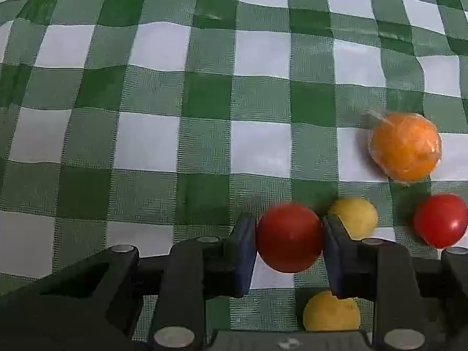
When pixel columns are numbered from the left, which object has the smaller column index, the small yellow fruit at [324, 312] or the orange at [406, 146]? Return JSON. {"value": "the small yellow fruit"}
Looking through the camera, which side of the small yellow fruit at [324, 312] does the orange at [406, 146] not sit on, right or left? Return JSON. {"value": "left"}
